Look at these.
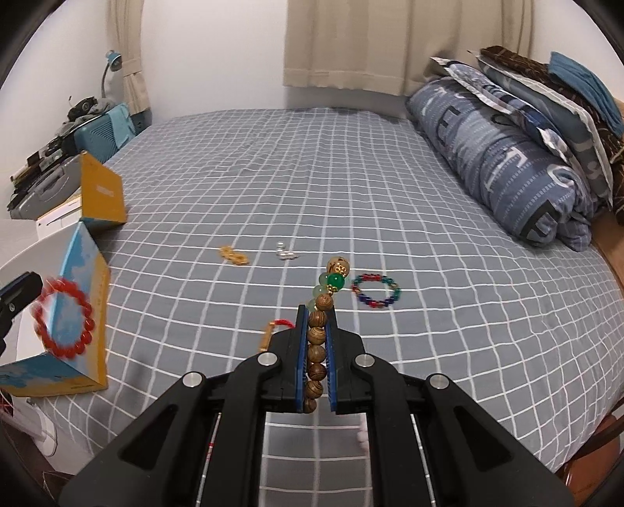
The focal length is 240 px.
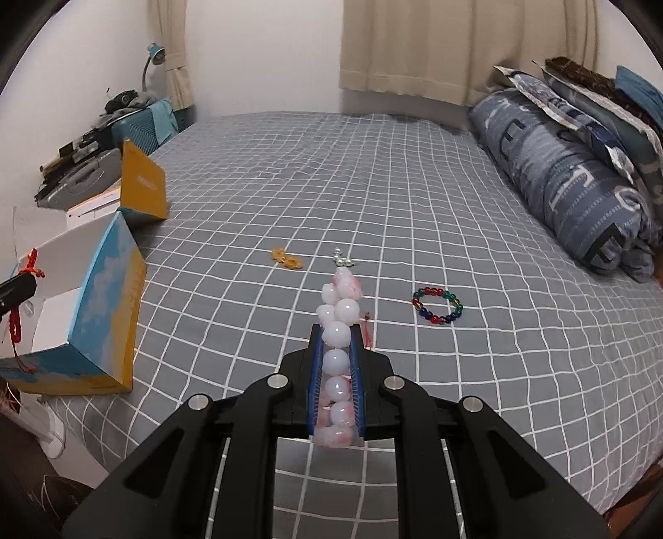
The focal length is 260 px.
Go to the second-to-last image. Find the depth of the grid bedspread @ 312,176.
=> 61.3cm.
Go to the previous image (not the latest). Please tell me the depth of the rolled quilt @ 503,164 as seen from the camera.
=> 41.5cm.
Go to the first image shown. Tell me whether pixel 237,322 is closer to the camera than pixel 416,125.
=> Yes.
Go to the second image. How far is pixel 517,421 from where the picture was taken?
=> 19.2cm.
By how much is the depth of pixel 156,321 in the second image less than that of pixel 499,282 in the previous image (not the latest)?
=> 5.0cm.
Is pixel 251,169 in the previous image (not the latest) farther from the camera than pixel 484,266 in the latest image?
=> Yes.
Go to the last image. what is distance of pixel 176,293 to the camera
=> 31.5cm.
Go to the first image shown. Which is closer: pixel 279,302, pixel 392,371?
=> Pixel 392,371.
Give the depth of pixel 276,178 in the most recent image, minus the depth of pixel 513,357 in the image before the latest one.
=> 38.0cm.
